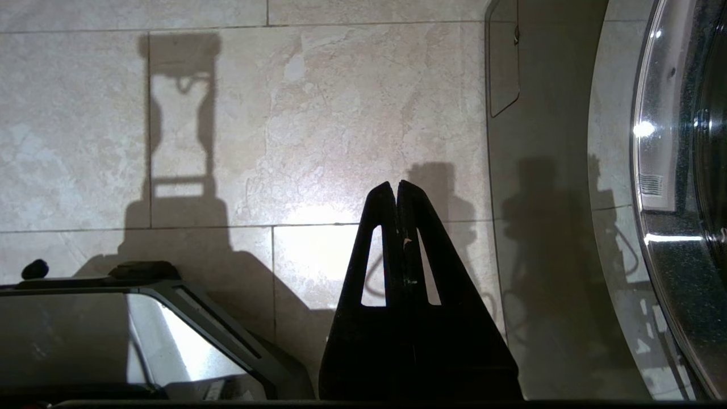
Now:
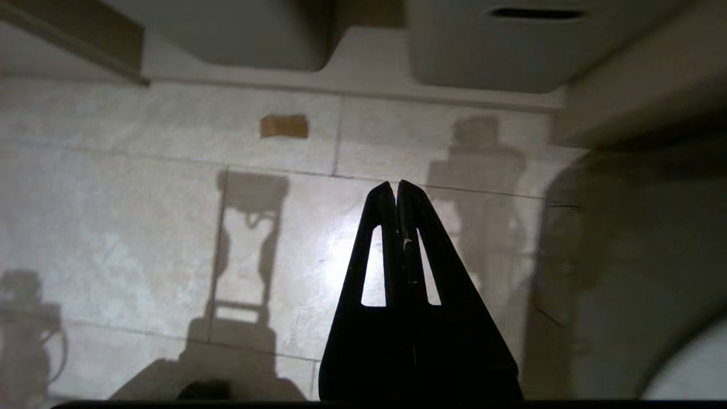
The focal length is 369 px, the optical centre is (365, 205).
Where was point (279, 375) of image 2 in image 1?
[235, 248]
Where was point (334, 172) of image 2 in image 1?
[267, 23]
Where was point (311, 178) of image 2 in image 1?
[243, 31]
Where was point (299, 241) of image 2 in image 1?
[238, 100]
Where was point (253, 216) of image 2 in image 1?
[185, 80]
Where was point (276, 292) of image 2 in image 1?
[220, 158]
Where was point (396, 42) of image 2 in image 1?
out of view
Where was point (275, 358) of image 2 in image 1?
[228, 231]
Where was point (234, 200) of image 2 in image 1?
[160, 66]
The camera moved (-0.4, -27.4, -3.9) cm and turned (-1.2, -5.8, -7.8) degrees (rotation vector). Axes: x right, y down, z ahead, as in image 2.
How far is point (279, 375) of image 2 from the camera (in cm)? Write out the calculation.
Same point in image 1: (235, 248)
Lens distortion: small
Corrected for the turn = (235, 248) rotated by (1.2, 5.8, 7.8) degrees = (272, 224)
Shift in y = 224 - 375 = -151 px
Pixels from centre = 224 - 205 = 19 px
Depth = (focal length · move down - pixels from centre · move ahead) / shift = (369 · (-27.4) - 19 · (-3.9)) / (-151) = (-10110.6 - (-74.1)) / (-151) = -10036.5 / (-151) = 66.5 cm
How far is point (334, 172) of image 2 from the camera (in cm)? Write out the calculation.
Same point in image 1: (267, 23)
Lens distortion: small
Corrected for the turn = (267, 23) rotated by (1.2, 5.8, 7.8) degrees = (331, 8)
Shift in y = 8 - 172 = -164 px
Pixels from centre = 8 - 205 = -197 px
Depth = (focal length · move down - pixels from centre · move ahead) / shift = (369 · (-27.4) - (-197) · (-3.9)) / (-164) = (-10110.6 - 768.3) / (-164) = -10878.9 / (-164) = 66.3 cm
